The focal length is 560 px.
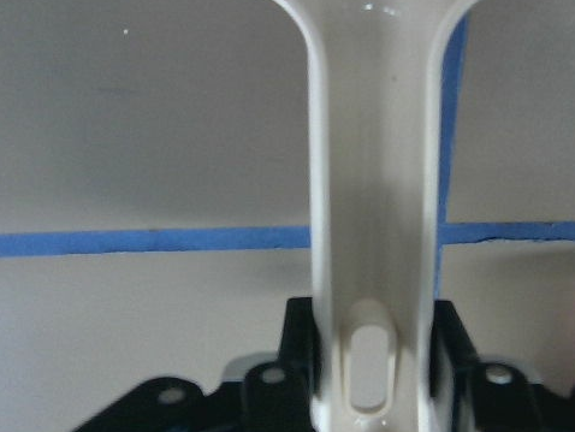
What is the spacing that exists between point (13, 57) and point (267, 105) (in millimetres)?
82

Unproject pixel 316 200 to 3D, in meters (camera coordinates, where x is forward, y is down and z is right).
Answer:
(0.149, -0.004, 0.008)

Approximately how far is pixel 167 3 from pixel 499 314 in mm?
166

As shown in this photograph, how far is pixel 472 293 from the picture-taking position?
0.213m

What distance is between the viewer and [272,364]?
0.380ft

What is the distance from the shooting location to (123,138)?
0.632 ft

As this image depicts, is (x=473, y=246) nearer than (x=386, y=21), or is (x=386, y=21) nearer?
(x=386, y=21)

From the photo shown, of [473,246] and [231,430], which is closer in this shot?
[231,430]

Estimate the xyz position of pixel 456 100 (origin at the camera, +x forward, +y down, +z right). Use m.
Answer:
(0.187, -0.040, 0.058)

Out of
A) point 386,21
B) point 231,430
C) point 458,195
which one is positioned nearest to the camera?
point 231,430

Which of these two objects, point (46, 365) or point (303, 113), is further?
point (46, 365)

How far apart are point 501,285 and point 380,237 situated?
0.282ft

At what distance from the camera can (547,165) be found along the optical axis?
0.640 ft

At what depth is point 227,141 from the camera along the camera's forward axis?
0.632 feet

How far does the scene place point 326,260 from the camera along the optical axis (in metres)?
0.150

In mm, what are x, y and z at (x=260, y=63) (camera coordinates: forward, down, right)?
(183, -50, -9)

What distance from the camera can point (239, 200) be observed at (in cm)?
20.0

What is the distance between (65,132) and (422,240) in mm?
124

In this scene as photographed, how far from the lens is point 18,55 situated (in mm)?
183

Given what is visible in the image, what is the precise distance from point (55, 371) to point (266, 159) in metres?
0.120

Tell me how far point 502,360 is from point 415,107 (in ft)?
0.217

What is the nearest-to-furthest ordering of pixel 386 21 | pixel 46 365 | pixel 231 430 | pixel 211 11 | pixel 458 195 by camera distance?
pixel 231 430 → pixel 386 21 → pixel 211 11 → pixel 458 195 → pixel 46 365

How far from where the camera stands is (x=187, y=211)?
20.2 centimetres
